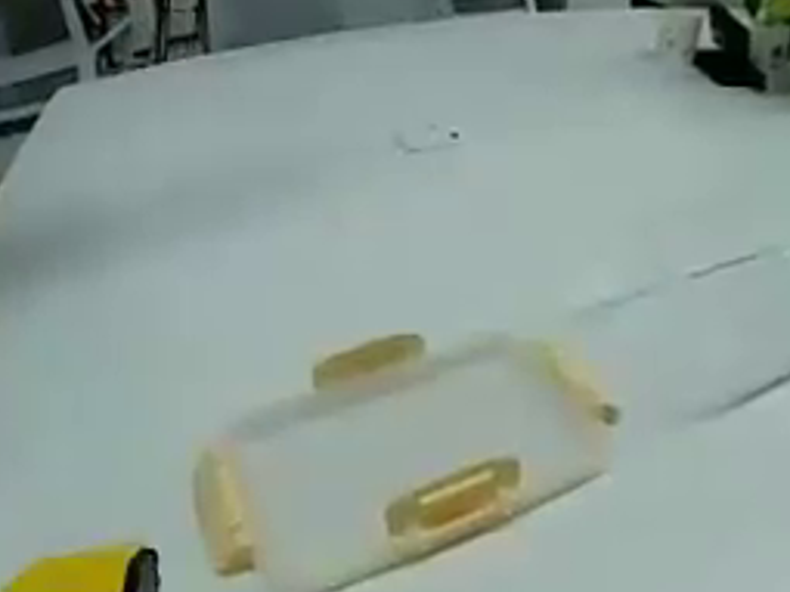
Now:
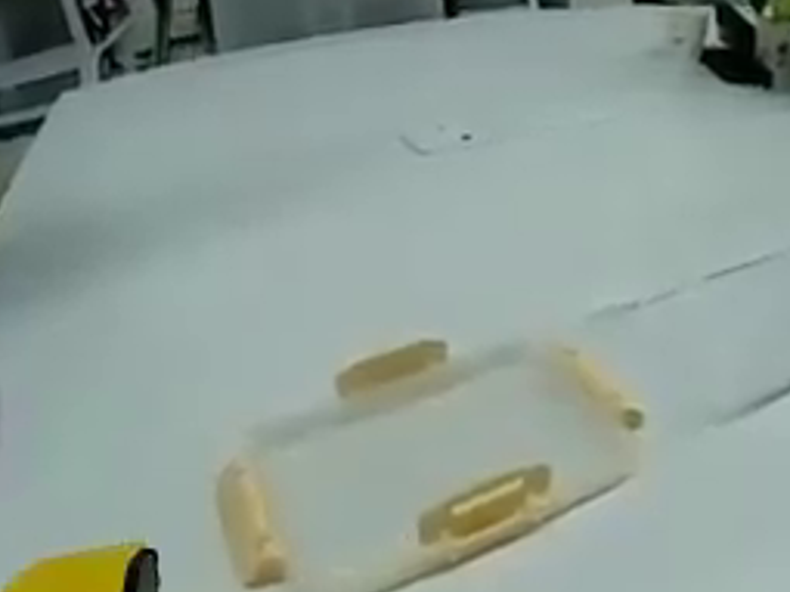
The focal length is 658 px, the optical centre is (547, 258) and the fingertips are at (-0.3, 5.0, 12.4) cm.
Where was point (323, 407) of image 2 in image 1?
[300, 399]
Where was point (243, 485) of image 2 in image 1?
[219, 475]
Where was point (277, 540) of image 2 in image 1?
[248, 529]
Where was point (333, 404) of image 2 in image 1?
[308, 395]
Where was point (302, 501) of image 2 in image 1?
[275, 491]
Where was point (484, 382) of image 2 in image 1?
[460, 376]
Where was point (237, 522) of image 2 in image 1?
[211, 511]
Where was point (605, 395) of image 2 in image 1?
[581, 390]
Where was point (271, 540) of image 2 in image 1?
[242, 529]
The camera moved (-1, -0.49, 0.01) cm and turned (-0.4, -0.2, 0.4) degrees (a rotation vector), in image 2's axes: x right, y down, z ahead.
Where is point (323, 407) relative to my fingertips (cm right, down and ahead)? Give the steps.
Match in image 1: (300, 399)
Lens distortion: too large to triangulate
Depth by eye ≈ 32.7 cm
Right of the camera ≈ -11.8 cm
Down from the camera ≈ 7.9 cm
Offset = (right, down, depth) - fingertips = (-11.8, 7.9, 32.7) - (-0.3, 5.0, 12.4) = (-11.5, 2.9, 20.3) cm
Would closing now pinch that exact spot? no
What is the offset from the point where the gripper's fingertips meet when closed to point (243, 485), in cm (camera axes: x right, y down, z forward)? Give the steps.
Match in image 1: (219, 475)
Lens distortion: too large to triangulate
Depth by eye ≈ 26.4 cm
Right of the camera ≈ -13.8 cm
Down from the camera ≈ 10.3 cm
Offset = (right, down, depth) - fingertips = (-13.8, 10.3, 26.4) - (-0.3, 5.0, 12.4) = (-13.5, 5.3, 14.0) cm
Would closing now pinch that exact spot? no
